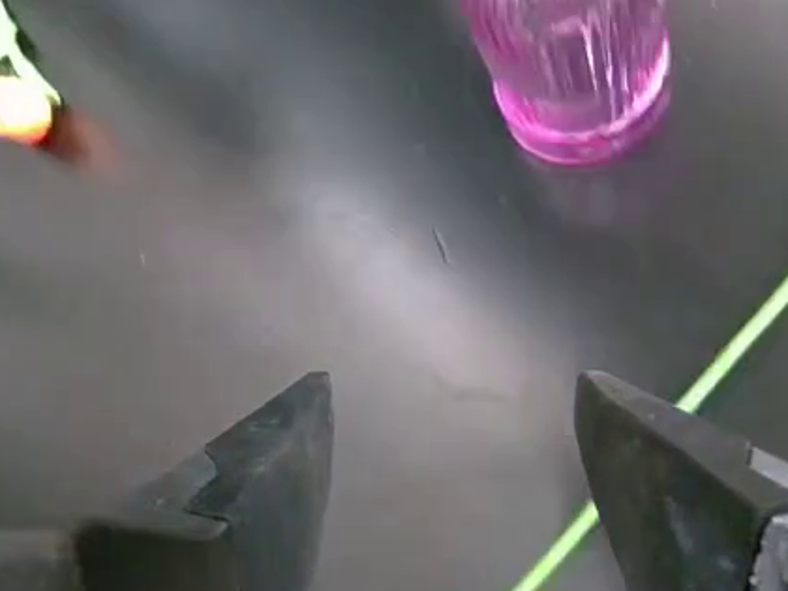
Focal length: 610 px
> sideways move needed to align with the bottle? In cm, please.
3.0 centimeters right or so.
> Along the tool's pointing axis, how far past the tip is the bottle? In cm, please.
Close to 8.5 centimeters.
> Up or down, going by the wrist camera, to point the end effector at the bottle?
In the picture, up.
